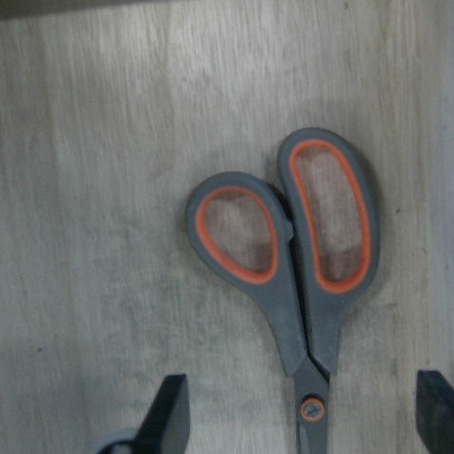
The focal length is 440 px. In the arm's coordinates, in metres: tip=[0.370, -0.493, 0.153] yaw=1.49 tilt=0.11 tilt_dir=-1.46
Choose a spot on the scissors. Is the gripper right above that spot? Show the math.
Scissors: pixel (299, 312)
Spot straight below the gripper: (303, 354)
Offset right in the picture ≈ -0.002 m
Offset up in the picture ≈ 0.019 m
Picture right, in the arm's axes = (cos(yaw), sin(yaw)) = (cos(1.49), sin(1.49)) = (0.081, 0.997)
Picture up, in the arm's axes = (-sin(yaw), cos(yaw)) = (-0.997, 0.081)
Move = offset right * picture right + offset up * picture up = -0.002 * (0.081, 0.997) + 0.019 * (-0.997, 0.081) = (-0.019, 0.000) m
Goal = tip + move = (0.370, -0.493) + (-0.019, 0.000) = (0.351, -0.493) m
Length of the move = sqrt((-0.019)^2 + 0.000^2) = 0.019 m
Lined up (within 0.02 m)? 0.019 < 0.02, so yes
